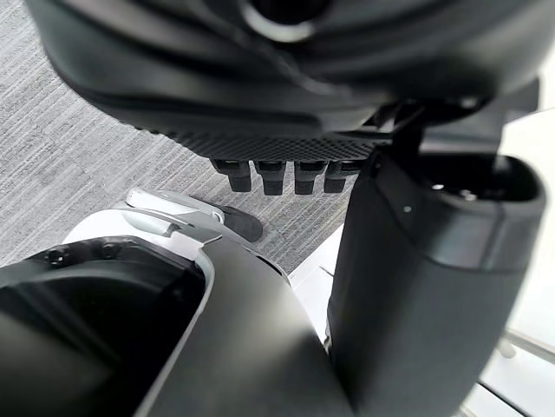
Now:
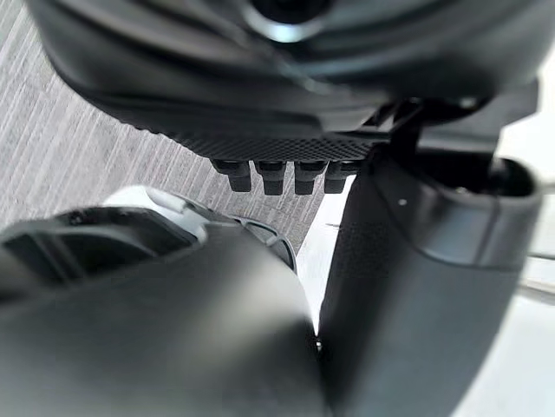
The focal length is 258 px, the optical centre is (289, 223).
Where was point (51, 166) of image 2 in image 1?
[83, 107]
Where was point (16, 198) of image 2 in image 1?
[36, 124]
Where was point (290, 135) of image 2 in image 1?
on the gripper
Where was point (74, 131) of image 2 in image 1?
hidden
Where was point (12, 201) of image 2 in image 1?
[30, 125]
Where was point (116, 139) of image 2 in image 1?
hidden
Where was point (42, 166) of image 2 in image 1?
[74, 104]
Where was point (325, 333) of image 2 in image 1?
on the gripper
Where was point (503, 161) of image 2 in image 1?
on the gripper
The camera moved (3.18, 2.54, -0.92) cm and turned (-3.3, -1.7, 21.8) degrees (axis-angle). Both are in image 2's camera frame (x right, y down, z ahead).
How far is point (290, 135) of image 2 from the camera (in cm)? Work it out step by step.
Match in image 1: it moves with the camera, so can't triangulate
Depth by eye ≈ 6.2 cm
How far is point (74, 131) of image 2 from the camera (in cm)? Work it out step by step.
Match in image 1: hidden, so can't triangulate
Depth by eye ≈ 55.2 cm
